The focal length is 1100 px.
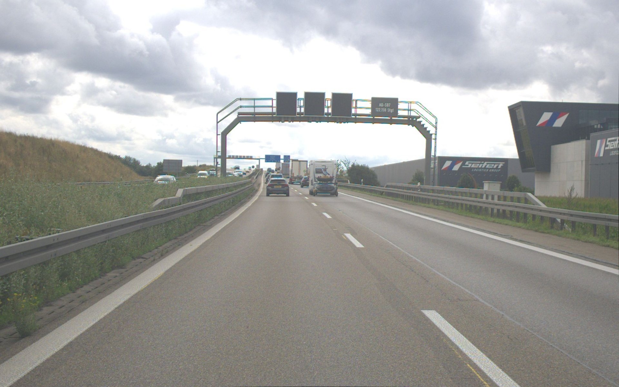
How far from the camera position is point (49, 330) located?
10988 millimetres

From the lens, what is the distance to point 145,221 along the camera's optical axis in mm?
20709

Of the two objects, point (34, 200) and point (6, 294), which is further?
point (34, 200)

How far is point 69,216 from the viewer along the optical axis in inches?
646

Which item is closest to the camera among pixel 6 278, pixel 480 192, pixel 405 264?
pixel 6 278

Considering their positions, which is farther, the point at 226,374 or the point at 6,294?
the point at 6,294

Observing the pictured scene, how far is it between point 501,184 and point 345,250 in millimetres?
32091

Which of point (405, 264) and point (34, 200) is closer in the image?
point (34, 200)

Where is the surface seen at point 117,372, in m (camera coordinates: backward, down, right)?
(-8.73, 1.44, -1.50)

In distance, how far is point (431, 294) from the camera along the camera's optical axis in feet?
49.0

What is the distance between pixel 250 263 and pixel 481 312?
7688 mm

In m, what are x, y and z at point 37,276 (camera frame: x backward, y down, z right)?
(-12.61, 0.99, -3.08)

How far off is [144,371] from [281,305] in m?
4.76

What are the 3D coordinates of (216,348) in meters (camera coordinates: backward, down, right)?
(-10.12, 1.45, -0.83)

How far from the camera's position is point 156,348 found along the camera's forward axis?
1018cm

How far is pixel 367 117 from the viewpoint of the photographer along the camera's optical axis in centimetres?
7363

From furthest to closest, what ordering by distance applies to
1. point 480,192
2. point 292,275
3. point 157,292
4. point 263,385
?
point 480,192, point 292,275, point 157,292, point 263,385

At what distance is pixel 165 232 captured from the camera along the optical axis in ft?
79.6

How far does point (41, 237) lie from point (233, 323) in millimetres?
3859

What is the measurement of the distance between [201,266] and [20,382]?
10711 mm

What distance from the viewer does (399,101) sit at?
73.4 m

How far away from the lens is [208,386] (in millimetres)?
8234

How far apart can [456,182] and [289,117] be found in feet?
38.9
